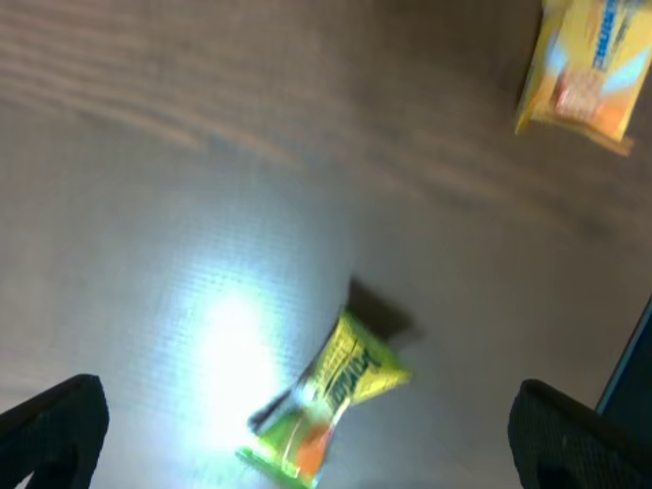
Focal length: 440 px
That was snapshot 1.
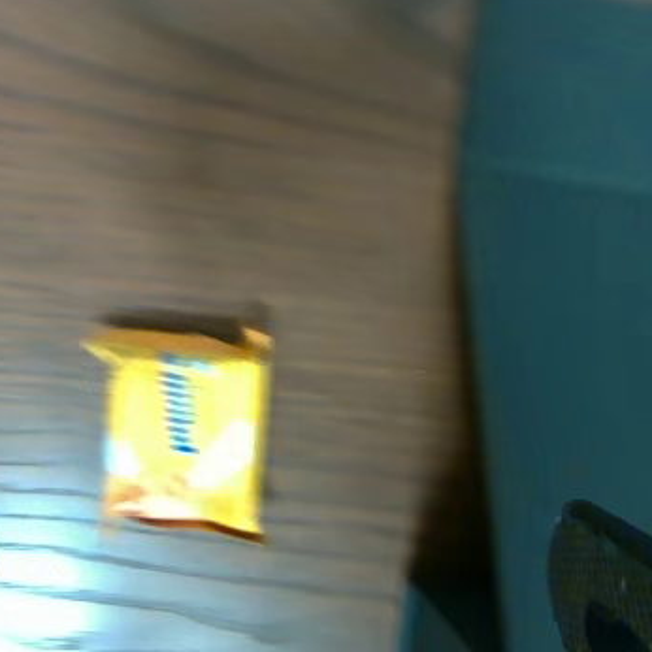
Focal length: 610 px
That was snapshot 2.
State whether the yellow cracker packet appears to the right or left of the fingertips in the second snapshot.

Left.

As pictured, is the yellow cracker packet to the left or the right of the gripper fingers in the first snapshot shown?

Right.

